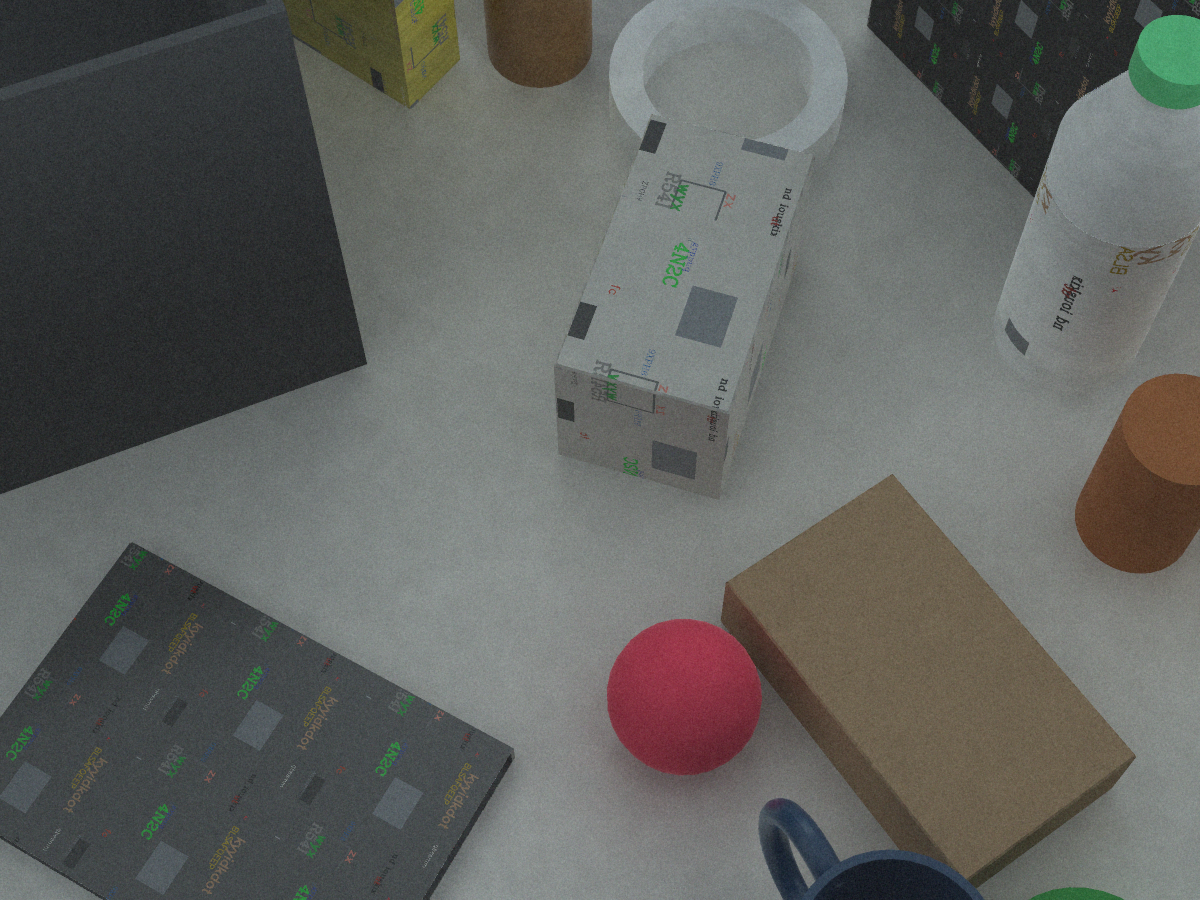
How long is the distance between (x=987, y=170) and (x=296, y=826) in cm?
41.2

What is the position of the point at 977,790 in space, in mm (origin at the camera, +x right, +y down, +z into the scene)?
(133, 120, 654)

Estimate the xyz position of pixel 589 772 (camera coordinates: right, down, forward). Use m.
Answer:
(-0.004, 0.121, 0.697)

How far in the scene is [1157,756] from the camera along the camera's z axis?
2.294 feet

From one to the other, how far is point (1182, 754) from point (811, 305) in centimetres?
23.7

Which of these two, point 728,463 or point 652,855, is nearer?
point 652,855

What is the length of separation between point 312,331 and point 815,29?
269mm

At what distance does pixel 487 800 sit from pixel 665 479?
148 millimetres

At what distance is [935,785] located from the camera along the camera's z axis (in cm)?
65.5

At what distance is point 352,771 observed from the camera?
686mm

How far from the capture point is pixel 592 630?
2.376 feet

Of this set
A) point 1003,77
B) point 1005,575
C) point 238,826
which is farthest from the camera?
point 1003,77

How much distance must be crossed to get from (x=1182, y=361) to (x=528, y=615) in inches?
11.61

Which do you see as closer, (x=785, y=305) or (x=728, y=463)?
(x=728, y=463)

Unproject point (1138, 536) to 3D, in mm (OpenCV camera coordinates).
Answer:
(205, 33, 707)

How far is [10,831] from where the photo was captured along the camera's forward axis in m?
0.676

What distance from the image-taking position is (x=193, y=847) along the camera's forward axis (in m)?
0.673

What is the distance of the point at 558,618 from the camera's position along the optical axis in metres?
0.727

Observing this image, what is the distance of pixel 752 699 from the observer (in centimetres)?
66.6

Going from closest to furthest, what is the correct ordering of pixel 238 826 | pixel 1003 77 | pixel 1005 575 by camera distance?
1. pixel 238 826
2. pixel 1005 575
3. pixel 1003 77

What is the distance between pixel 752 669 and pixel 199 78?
0.921 ft

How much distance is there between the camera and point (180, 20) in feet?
2.834

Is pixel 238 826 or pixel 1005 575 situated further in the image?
pixel 1005 575
